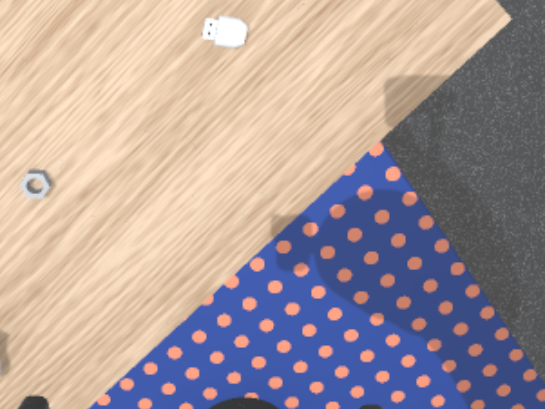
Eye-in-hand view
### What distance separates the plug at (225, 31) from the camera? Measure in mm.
411 mm

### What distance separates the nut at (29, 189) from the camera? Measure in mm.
429 mm

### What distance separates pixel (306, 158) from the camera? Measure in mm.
466 mm

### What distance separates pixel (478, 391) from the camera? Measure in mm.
574 mm

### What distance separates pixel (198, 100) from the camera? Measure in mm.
434 mm

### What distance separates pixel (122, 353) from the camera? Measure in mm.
500 mm

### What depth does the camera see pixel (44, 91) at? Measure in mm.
410 mm

